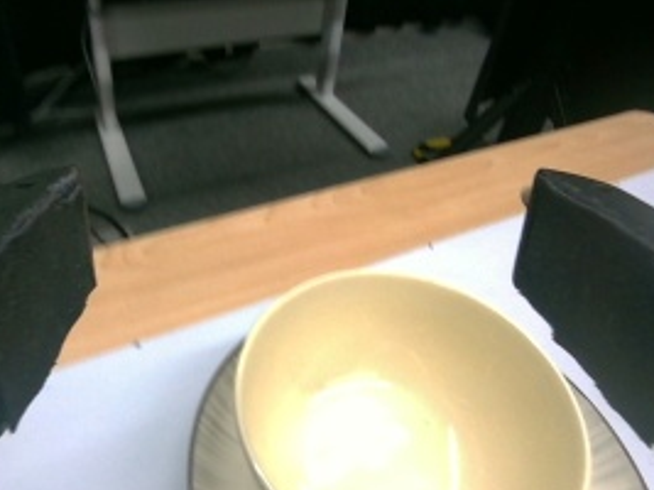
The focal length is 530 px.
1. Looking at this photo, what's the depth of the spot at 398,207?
43.0 cm
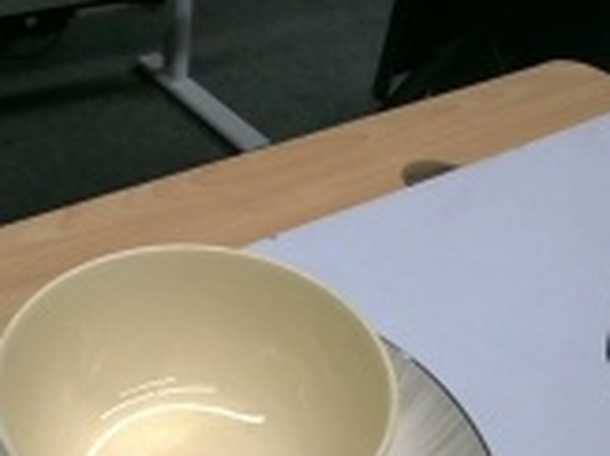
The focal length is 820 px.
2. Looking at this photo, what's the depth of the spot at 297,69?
209.4 cm
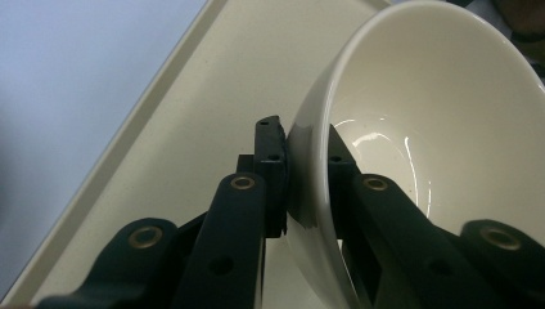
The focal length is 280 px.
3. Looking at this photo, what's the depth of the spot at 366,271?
6.7 cm
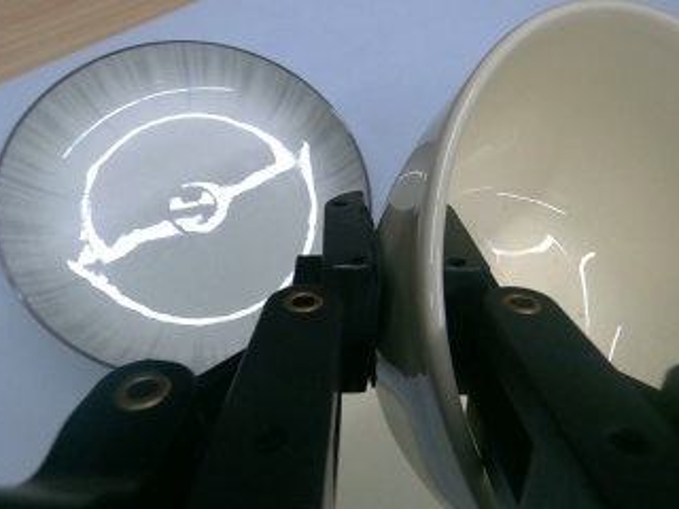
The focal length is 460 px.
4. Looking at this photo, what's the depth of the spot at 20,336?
22.9 cm
